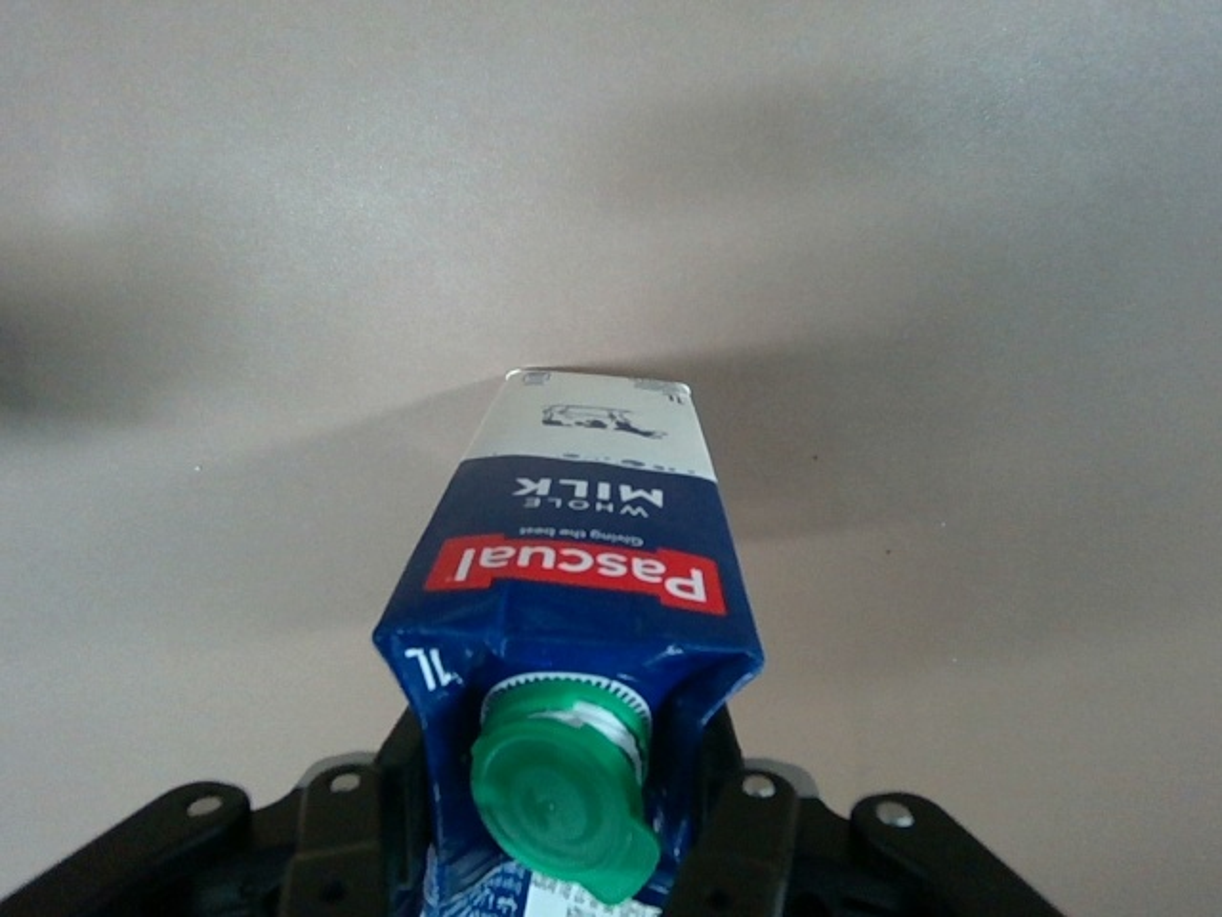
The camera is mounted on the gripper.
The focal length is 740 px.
Am I right that the green cap at (558, 755) is wider than 0.01 m? Write 1 for yes and 0 for no.
Answer: 1
